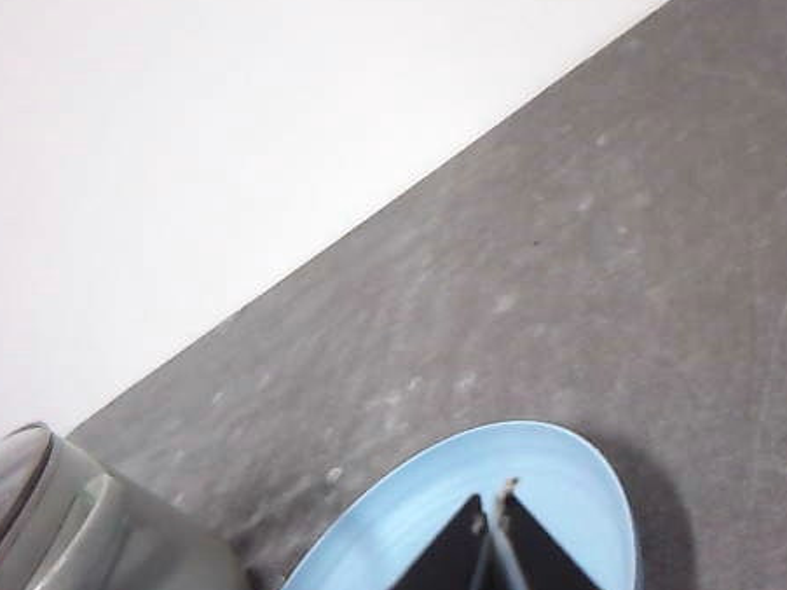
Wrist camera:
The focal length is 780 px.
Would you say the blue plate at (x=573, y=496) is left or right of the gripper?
My answer: right.
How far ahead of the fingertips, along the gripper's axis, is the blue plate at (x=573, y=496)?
Estimated 154 mm.
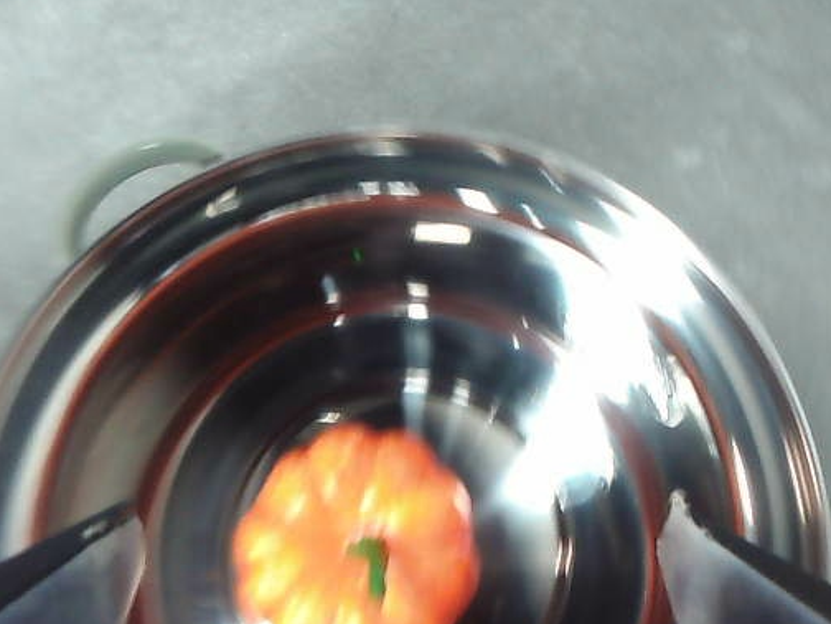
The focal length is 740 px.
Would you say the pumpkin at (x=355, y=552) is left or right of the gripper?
My answer: left.
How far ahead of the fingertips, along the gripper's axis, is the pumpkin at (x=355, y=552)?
Estimated 73 mm.
